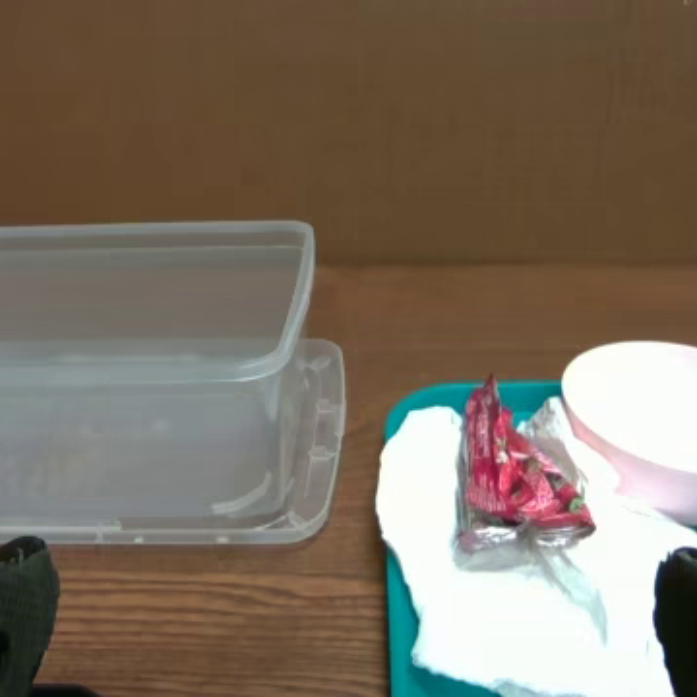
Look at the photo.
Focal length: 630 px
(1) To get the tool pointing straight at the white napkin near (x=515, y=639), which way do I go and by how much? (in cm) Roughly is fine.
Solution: right by 6, down by 14
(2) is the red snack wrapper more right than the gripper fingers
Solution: yes
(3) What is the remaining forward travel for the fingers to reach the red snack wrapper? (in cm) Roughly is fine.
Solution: 17
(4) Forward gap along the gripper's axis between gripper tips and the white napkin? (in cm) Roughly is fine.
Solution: 10
